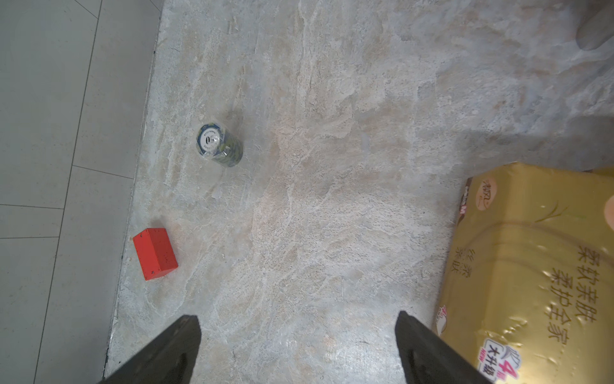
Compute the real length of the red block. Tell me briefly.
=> The physical length of the red block comes to roughly 6.2cm.
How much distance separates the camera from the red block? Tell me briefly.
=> The distance between the lens and the red block is 27.3cm.
